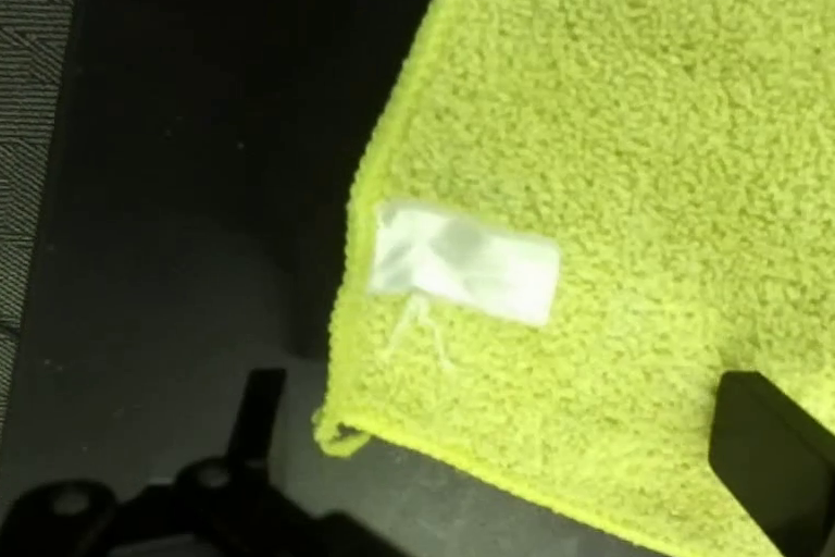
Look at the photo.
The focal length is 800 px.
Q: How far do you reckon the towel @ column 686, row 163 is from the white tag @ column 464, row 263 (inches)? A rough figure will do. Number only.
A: 2
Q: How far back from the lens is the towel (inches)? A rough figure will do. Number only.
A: 6
